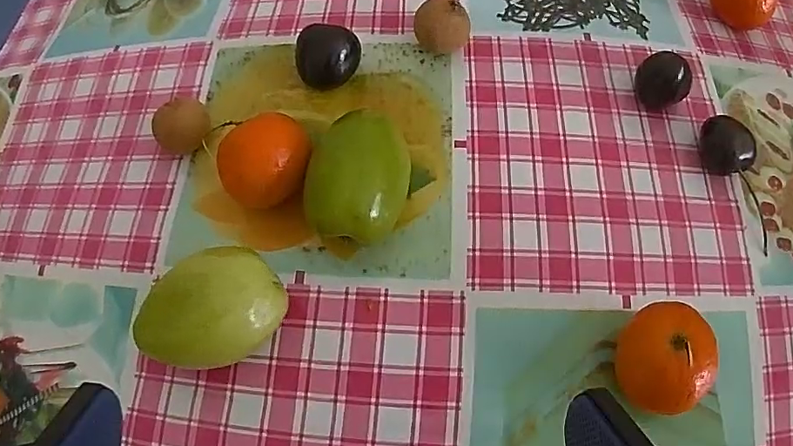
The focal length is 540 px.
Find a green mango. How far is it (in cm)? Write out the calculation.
Position in the image: (361, 165)
Edges: (308, 166), (408, 184)
Span in the image = √((408 - 308)² + (184 - 166)²) = 102 px
Physical span ≈ 3.5 cm
Distance from the camera = focal length × physical span / span in the image = 540 × 3.5 / 102 = 18.5 cm
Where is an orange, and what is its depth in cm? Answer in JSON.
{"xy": [666, 347], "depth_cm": 14.0}
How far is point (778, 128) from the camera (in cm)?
19.0
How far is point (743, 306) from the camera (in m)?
0.164
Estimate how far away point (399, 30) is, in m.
0.242
